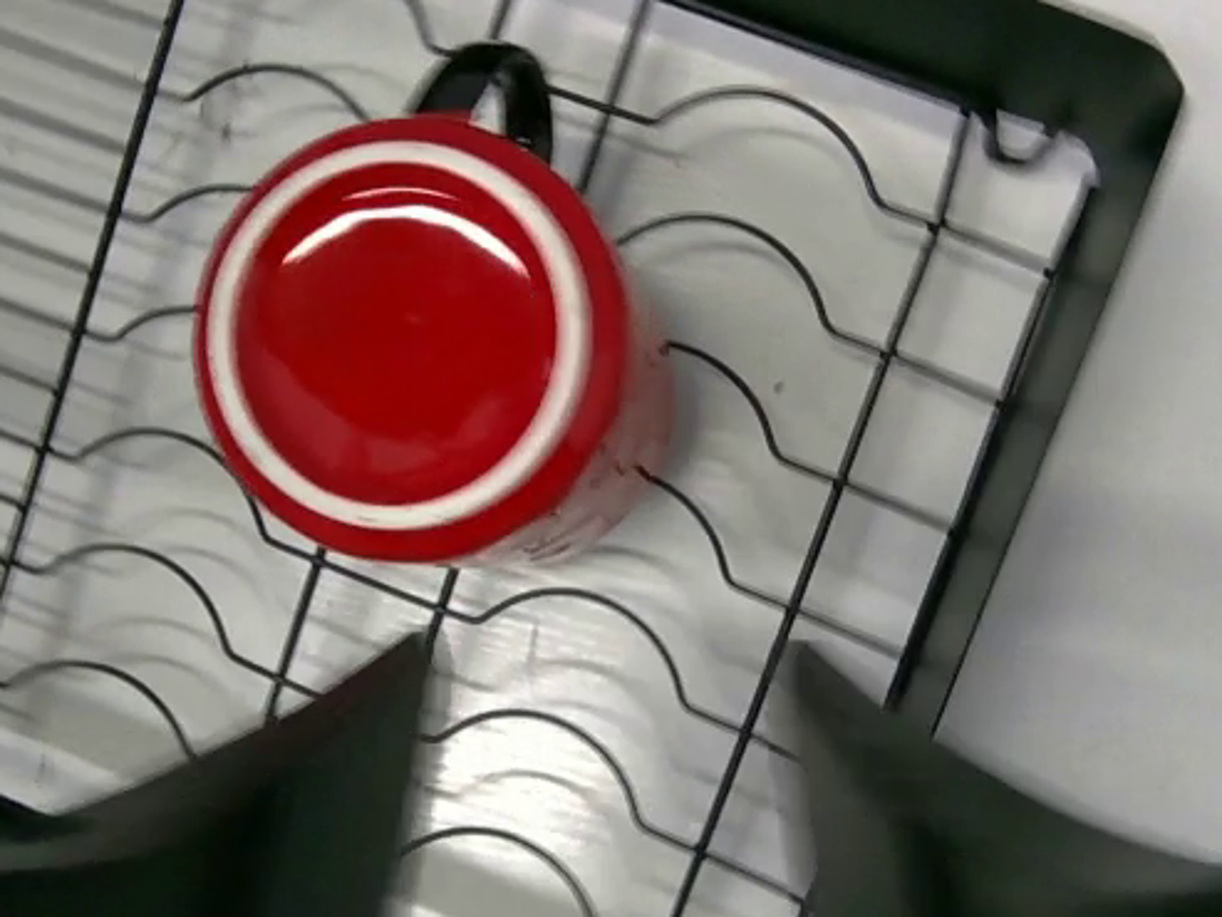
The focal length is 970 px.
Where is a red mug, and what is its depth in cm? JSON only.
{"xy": [432, 355], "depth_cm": 17.3}
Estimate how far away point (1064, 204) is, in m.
0.262
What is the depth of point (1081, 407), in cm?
26.9
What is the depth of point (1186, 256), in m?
0.263
